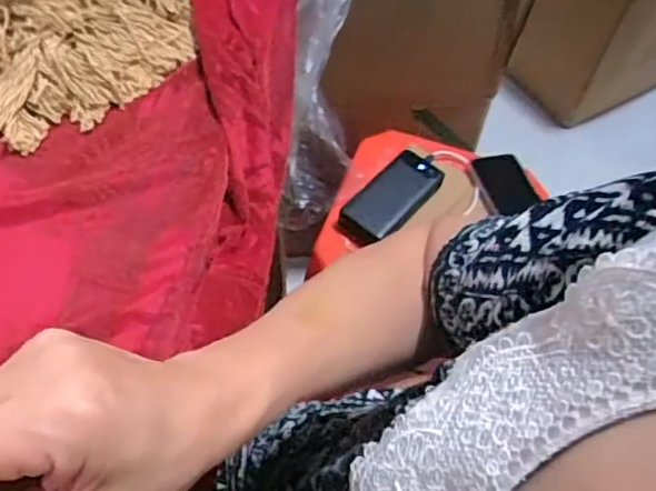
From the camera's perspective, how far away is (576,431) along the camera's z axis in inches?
9.36

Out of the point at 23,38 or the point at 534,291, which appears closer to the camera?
the point at 534,291

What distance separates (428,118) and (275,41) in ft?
1.84

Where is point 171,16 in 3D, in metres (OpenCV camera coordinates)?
(-0.136, -0.199, 0.548)

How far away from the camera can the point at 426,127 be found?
1107 mm

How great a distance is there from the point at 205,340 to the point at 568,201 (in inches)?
9.06

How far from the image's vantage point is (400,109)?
1.07 meters

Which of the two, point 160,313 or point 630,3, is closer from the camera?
point 160,313

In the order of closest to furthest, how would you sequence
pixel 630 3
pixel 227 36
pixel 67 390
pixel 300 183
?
pixel 67 390 < pixel 227 36 < pixel 300 183 < pixel 630 3

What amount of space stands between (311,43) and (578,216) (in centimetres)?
60.8

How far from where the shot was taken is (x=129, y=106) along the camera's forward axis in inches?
19.83

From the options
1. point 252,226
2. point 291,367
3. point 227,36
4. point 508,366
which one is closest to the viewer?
point 508,366

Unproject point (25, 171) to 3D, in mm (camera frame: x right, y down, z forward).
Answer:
(-223, -55, 465)

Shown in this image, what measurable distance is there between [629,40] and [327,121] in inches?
40.27

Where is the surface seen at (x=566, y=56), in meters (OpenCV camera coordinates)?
(0.559, -0.444, 1.479)

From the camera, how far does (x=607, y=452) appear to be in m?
0.23

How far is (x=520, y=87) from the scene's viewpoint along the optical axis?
1.54 meters

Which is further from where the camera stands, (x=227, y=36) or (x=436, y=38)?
(x=436, y=38)

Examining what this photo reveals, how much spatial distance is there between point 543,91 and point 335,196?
2.958ft

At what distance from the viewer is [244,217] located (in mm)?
486

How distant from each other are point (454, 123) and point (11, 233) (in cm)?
82.9

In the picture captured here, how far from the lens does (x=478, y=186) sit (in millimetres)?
918

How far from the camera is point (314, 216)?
35.68 inches
